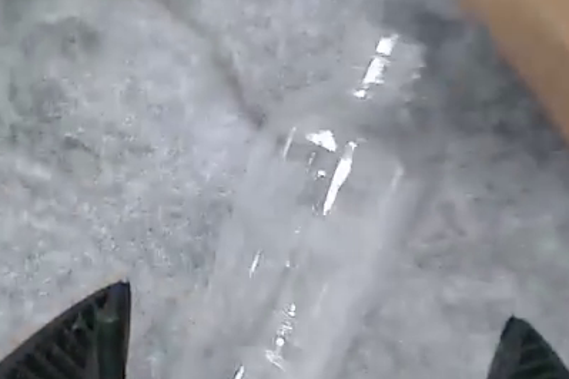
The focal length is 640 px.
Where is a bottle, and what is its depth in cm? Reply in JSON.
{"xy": [332, 188], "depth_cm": 18.7}
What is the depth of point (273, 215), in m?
0.191
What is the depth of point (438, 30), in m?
0.172
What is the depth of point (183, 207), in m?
0.191
